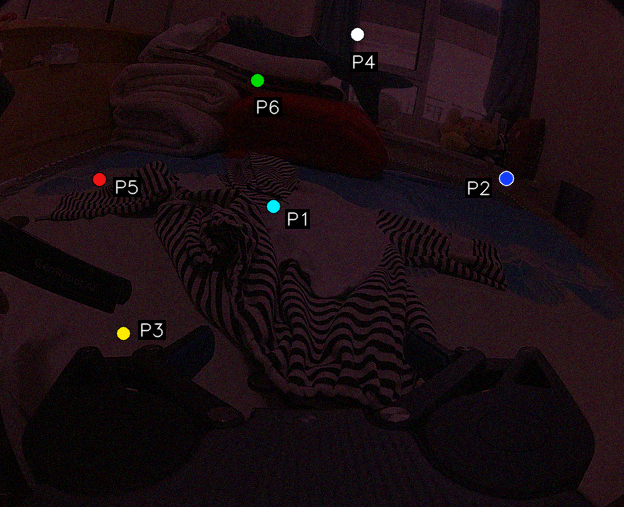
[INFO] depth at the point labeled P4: 164.2 cm.
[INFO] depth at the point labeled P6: 94.0 cm.
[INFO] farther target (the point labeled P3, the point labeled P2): The point labeled P2.
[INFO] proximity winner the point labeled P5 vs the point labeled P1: The point labeled P1.
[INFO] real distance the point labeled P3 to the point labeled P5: 65.7 cm.
